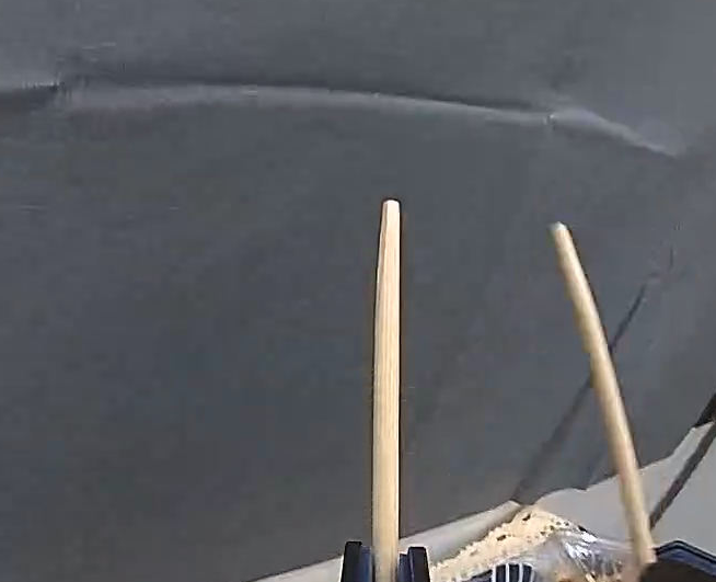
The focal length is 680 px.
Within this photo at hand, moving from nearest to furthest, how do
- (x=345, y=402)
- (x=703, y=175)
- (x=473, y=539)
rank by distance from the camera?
(x=345, y=402) → (x=703, y=175) → (x=473, y=539)

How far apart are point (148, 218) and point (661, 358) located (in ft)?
1.411

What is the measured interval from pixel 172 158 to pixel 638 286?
32.5 cm

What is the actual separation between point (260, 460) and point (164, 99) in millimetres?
196

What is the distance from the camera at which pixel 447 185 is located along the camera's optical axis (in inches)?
11.62

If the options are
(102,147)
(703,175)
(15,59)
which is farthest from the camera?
(703,175)

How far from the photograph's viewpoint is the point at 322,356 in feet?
1.039

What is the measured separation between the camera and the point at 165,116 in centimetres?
21.7

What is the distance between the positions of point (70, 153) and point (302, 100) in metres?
0.084

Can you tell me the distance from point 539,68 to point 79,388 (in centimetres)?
23.8

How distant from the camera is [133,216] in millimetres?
230

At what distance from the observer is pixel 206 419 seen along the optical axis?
301 mm

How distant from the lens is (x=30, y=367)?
238 millimetres

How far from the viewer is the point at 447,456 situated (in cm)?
42.6

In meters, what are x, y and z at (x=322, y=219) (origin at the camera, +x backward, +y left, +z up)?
(-0.273, 0.014, 0.029)

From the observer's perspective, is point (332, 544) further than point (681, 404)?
No

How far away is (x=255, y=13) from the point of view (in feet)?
0.700

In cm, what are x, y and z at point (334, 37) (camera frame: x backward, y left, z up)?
(-23.2, 0.9, 9.2)

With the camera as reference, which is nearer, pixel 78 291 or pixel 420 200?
pixel 78 291

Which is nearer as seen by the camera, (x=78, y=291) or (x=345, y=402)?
(x=78, y=291)

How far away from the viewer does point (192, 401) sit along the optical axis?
0.291 metres

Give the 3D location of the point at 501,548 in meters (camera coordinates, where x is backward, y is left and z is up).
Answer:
(-0.493, -0.114, -0.200)

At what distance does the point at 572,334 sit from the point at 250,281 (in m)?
0.235
